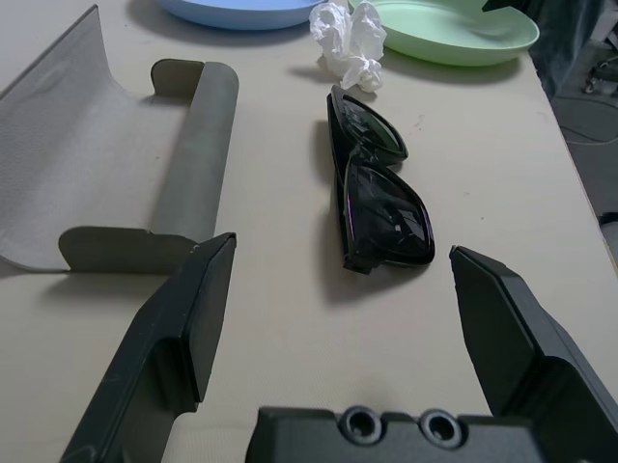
Estimate the true distance between the point at 236,348 and the sunglasses near 376,183. Report lengths in cm. Just the number. Answer: 10.5
Is the point at 599,171 nearer the camera than the sunglasses near 376,183, or is it the reverse? Answer: sunglasses near 376,183
is the point at 93,366 closer than 6 centimeters to the camera
Reply YES or NO. Answer: NO
Camera distance of the point at 580,319? Report lengths in cm. Just the number. Answer: 17.0
distance the point at 580,319 and the point at 369,126
Report lengths in cm. Just the number. Answer: 14.8
Can you estimate how far the point at 93,366 is from the point at 599,171? Report lengths in cm. Just the number. Answer: 187.1
Is the point at 236,348 nearer to the point the photo was taken from than the point at 560,238? Reply YES or NO. Answer: YES
